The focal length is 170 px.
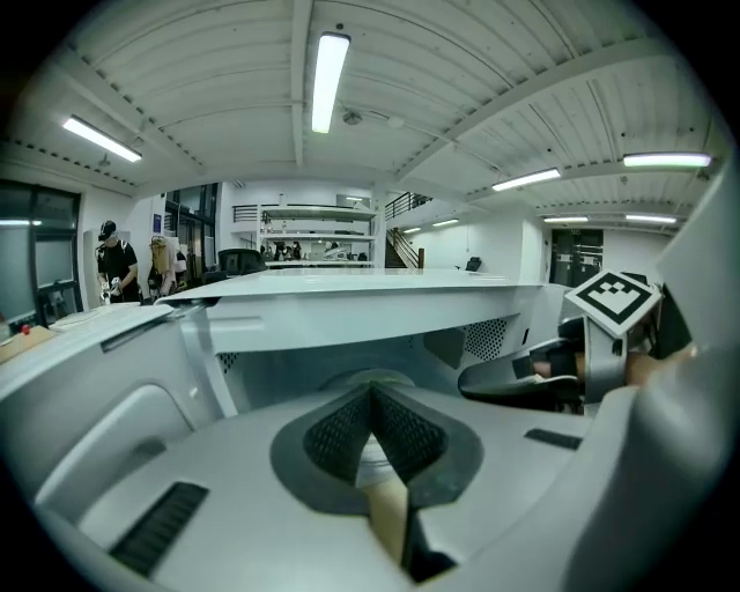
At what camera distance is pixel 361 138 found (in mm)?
2114

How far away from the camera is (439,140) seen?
6.535 feet

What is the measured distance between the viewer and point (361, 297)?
0.370ft

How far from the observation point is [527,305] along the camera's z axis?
0.180m

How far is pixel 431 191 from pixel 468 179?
0.882 m

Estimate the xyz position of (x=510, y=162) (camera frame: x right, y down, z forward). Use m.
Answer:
(2.510, -2.404, 2.137)

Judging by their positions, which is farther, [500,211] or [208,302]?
[500,211]

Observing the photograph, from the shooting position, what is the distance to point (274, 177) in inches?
106.52

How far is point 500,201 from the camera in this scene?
12.435ft

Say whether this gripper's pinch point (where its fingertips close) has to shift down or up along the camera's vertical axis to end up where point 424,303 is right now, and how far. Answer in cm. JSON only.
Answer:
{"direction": "up", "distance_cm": 4.9}

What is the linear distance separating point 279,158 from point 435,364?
3.818 metres

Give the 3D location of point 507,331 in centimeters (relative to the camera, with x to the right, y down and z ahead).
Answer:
(17.3, 4.3, 18.5)

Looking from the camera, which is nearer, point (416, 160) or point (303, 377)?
point (303, 377)

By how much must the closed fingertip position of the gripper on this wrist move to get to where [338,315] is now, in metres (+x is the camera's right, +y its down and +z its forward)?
(-0.028, -0.042, 0.001)

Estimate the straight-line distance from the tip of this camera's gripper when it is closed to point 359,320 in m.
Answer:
0.041

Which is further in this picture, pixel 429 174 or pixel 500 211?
pixel 500 211

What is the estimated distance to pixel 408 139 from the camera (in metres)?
2.107

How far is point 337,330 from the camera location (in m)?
0.112

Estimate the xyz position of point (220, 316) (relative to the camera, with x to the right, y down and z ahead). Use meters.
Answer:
(-0.091, 0.012, 0.087)

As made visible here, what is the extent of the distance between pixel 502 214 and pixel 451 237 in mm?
1855

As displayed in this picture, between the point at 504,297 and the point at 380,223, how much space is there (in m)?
3.432

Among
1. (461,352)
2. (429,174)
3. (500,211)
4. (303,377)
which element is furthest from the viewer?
(500,211)

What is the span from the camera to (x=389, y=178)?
323.2cm

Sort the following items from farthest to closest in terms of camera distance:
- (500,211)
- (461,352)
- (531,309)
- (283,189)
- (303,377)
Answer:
(283,189), (500,211), (303,377), (461,352), (531,309)

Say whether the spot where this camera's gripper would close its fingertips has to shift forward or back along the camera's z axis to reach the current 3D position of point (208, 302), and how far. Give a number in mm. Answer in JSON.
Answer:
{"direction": "back", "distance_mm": 23}

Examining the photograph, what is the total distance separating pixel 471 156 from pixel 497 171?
828 millimetres

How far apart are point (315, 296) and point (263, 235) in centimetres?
290.2
